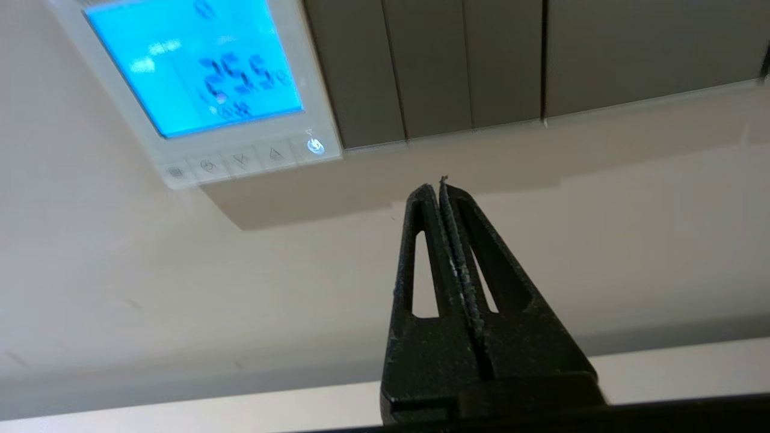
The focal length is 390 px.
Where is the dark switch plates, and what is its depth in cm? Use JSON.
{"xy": [434, 60], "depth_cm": 14.2}
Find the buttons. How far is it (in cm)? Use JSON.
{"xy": [241, 160], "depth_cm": 16.4}
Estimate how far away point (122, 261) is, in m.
0.22
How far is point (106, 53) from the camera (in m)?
0.14
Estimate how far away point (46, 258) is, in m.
0.22
